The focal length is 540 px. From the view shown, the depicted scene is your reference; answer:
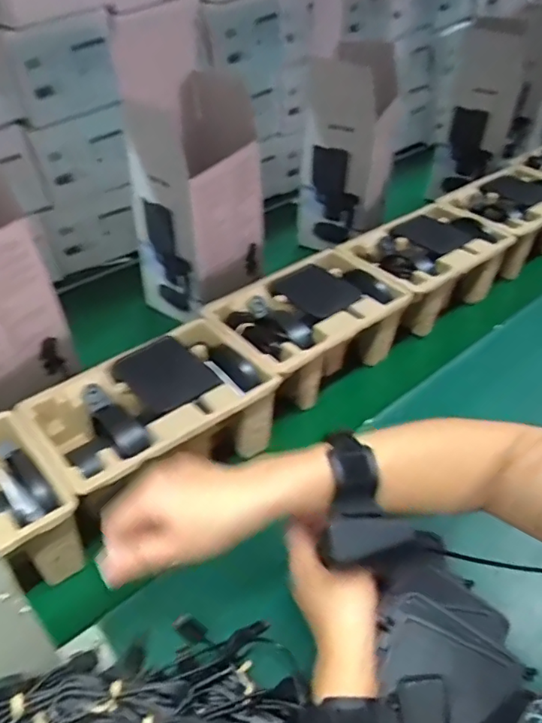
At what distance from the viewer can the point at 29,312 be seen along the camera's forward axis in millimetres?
598

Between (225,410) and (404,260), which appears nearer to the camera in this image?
(225,410)

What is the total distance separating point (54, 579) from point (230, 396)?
0.233m

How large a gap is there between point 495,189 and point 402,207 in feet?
1.469

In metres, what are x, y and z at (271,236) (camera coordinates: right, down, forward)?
(0.001, -0.221, 0.963)

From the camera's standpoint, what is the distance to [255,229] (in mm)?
799

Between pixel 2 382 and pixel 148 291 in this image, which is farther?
pixel 148 291

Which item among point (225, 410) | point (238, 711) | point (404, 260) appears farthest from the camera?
point (404, 260)

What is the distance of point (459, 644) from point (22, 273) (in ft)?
1.780

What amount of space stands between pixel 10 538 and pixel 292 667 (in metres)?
0.240

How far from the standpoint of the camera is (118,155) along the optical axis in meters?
0.792

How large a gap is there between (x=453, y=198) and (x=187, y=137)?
42.0 cm

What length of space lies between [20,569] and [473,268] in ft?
2.087

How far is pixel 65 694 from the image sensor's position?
358 millimetres

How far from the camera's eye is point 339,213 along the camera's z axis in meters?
0.888

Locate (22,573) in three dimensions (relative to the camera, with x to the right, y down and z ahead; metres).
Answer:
(-0.212, 0.180, 0.460)

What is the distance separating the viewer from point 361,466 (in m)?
0.397

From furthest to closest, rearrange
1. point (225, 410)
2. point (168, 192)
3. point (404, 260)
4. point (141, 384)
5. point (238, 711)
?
point (404, 260) > point (168, 192) > point (141, 384) > point (225, 410) > point (238, 711)

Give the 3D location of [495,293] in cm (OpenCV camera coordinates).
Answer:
(33.1, -10.0, 80.4)

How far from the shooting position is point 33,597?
0.487m

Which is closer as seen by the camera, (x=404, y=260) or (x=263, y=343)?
(x=263, y=343)

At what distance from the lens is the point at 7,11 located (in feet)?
2.140

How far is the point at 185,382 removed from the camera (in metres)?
0.573
